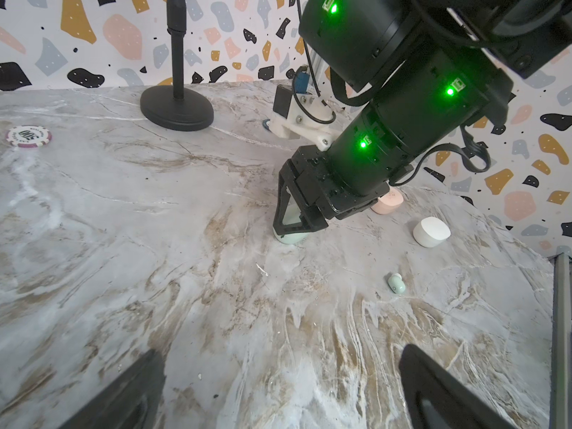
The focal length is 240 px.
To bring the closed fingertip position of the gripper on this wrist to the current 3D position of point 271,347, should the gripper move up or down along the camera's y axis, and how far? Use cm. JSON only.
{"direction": "down", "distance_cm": 6.0}

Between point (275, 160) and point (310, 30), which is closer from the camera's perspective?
point (310, 30)

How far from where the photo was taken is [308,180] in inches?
8.38

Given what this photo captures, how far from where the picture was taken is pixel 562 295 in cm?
40.8

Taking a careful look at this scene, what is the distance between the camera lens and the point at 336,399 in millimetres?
205

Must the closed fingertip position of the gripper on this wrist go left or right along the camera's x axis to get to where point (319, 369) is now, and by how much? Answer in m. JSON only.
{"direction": "right", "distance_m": 0.034}

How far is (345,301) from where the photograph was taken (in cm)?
27.3

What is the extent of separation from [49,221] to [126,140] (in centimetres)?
14.7

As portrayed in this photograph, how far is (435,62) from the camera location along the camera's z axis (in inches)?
5.94

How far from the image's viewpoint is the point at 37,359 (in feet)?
0.533

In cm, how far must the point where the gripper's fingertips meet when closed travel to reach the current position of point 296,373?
14.1

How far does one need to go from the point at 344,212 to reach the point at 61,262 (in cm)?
25.7

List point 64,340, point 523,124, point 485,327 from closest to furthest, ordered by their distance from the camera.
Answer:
point 64,340, point 485,327, point 523,124

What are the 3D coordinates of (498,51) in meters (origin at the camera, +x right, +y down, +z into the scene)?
(0.107, -0.077, 0.128)

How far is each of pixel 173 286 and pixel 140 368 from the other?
16.3 centimetres

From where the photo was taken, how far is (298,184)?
0.222 m

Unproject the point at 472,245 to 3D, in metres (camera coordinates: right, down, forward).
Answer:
(0.326, 0.052, 0.425)

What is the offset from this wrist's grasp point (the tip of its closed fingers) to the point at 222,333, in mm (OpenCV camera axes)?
(-54, 46, 120)

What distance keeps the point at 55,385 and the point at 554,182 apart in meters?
0.788

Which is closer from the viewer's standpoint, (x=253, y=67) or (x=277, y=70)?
(x=253, y=67)

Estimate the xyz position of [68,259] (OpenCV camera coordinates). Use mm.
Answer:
(-198, 39, 212)

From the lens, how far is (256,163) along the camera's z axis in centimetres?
39.0

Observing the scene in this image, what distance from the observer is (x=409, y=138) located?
173mm

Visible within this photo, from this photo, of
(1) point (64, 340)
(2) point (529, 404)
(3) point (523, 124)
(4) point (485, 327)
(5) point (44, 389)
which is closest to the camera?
(5) point (44, 389)

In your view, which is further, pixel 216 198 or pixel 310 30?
pixel 216 198

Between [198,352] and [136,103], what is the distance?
1.259ft

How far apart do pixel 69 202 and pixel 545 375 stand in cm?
58.2
